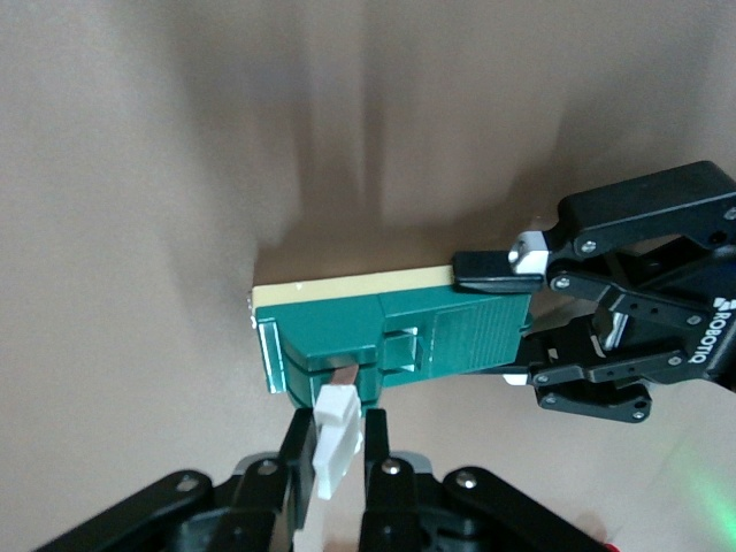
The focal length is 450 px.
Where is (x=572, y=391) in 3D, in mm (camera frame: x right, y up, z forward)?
(103, -58, 227)

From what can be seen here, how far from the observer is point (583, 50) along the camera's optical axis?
0.17 meters

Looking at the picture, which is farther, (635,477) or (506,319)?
(635,477)

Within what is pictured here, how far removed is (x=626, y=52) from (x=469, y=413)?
0.20 m

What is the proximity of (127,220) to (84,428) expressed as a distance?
0.12 metres

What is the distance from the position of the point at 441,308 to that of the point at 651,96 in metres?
0.12

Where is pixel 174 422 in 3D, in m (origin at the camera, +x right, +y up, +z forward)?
(-0.103, -0.076, 0.232)

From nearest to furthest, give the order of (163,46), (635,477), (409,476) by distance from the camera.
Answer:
(409,476), (163,46), (635,477)

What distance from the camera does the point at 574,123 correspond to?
7.17 inches

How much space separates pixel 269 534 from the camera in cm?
8.7

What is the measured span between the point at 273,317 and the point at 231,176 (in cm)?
5.7

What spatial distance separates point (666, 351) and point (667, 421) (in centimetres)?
18.2

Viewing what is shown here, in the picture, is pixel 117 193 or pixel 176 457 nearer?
pixel 117 193

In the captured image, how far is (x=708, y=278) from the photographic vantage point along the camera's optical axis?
17.1 cm

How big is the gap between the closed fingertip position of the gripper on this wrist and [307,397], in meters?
0.02

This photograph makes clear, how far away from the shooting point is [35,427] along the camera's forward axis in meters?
0.22

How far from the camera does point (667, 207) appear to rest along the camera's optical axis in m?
0.15

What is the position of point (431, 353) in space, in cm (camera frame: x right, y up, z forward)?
(2.7, -3.3, 19.7)

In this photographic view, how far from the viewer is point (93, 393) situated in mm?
211

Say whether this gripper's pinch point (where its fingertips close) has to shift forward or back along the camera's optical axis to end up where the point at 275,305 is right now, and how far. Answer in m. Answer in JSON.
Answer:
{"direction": "forward", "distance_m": 0.020}

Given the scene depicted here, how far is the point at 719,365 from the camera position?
0.20 metres

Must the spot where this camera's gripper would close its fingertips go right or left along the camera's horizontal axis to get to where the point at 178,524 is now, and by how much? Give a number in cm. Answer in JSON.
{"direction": "left", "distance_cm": 3.3}

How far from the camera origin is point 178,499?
0.10m

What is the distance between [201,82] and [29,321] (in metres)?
0.12

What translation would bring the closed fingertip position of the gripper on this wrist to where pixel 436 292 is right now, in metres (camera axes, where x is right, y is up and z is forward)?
(0.039, 0.053, 0.028)

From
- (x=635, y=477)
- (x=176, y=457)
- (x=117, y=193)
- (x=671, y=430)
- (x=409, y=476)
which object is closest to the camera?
(x=409, y=476)
